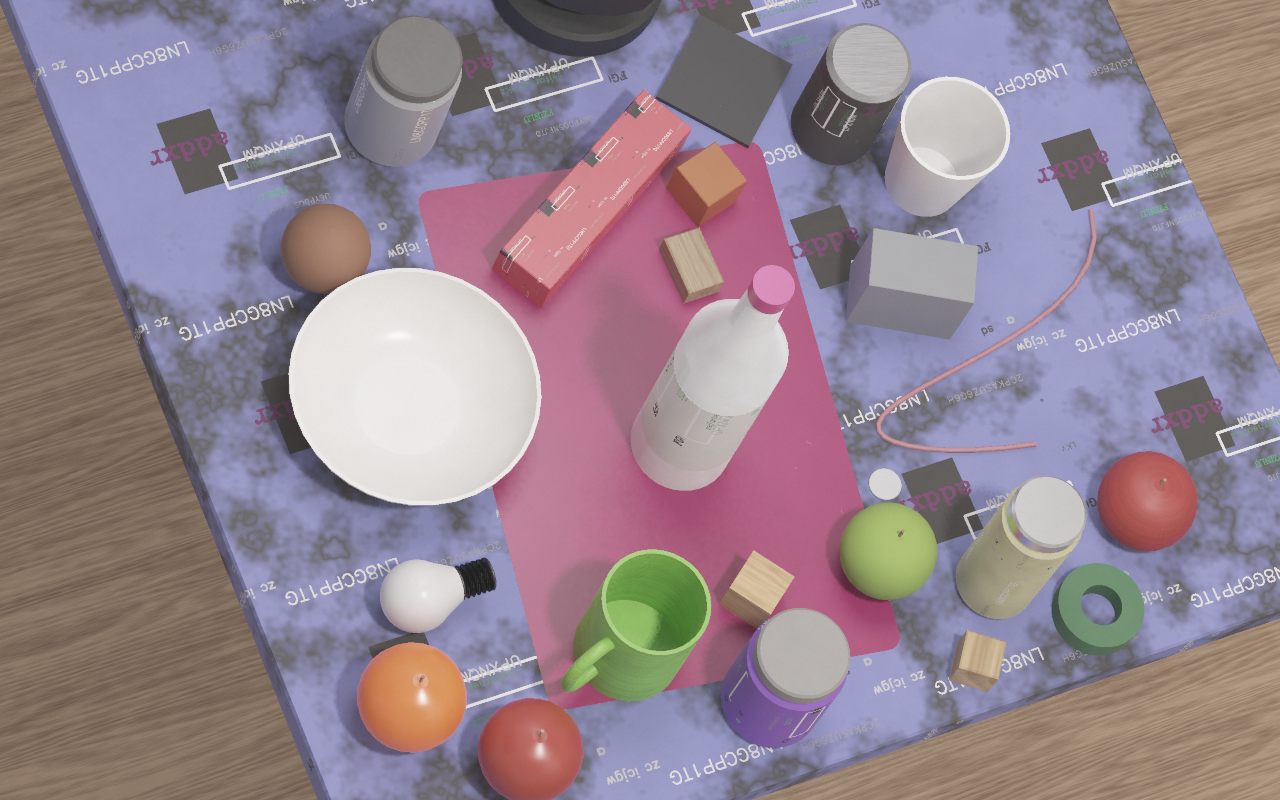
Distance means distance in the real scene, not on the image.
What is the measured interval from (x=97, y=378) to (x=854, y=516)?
1181mm

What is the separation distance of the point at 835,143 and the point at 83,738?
1.097m

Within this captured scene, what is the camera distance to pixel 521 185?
4114 mm

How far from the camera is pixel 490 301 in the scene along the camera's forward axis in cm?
402.2

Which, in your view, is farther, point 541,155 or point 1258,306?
point 1258,306

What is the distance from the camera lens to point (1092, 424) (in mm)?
4140

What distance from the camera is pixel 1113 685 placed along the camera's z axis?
16.741 feet

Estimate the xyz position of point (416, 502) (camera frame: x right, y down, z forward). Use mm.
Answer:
(-162, 74, 3950)

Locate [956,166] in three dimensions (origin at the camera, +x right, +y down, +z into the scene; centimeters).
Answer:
(24.3, -17.9, 418.8)

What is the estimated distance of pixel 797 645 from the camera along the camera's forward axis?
3.900 m

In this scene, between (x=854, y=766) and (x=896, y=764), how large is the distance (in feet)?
0.132

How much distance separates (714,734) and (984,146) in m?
0.509

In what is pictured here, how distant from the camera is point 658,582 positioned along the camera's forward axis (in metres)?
3.961

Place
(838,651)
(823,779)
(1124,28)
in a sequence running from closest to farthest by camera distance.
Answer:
(838,651) < (823,779) < (1124,28)

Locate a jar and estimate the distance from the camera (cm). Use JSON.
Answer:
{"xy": [1021, 547], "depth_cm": 393.8}

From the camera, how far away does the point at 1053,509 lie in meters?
3.935

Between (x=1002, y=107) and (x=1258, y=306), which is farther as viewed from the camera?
(x=1258, y=306)

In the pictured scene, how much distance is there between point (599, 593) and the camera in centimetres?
390.4
